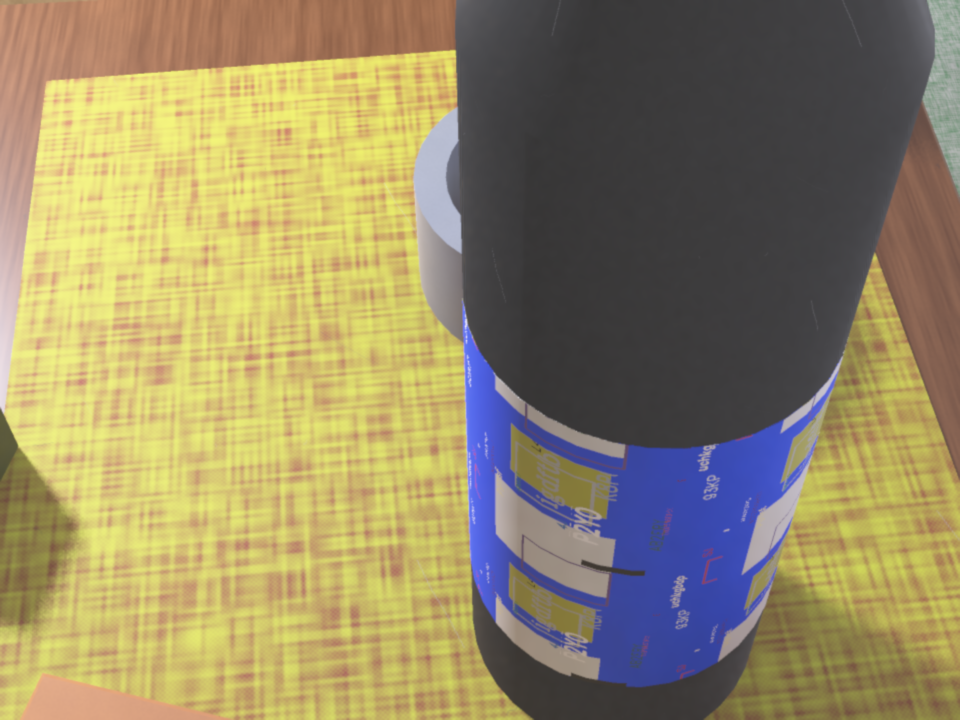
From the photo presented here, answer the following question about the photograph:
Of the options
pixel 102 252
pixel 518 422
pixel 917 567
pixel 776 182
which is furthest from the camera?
pixel 102 252

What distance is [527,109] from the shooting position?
0.242 meters

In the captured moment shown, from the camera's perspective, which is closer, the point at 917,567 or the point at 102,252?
the point at 917,567

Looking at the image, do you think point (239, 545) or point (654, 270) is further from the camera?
point (239, 545)

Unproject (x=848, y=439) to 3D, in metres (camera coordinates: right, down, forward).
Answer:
(0.126, 0.027, 0.485)

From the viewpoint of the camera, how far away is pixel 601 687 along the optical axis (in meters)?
0.389

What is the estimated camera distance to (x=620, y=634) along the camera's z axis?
363 mm

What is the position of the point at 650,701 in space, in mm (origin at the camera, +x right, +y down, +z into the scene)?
(48, 95, 396)

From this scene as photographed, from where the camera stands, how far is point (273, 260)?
53.8 centimetres

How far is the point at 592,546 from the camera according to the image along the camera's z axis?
1.090ft

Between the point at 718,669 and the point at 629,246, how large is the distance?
7.33 inches

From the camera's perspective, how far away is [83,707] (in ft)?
1.258

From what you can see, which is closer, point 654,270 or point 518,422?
point 654,270

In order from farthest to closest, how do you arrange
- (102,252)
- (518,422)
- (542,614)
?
(102,252), (542,614), (518,422)

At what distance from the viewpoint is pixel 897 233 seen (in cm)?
54.4

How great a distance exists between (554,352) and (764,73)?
0.077 m

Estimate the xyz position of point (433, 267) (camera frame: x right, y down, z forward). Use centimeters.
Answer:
(-1.6, -3.3, 49.8)

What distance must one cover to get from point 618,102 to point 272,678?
0.259 metres

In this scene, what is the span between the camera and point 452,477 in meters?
0.477

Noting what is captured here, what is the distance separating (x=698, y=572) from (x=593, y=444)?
59mm

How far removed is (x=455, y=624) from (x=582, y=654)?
76 mm

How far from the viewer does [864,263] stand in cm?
27.7

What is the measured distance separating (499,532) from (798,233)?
0.137 meters
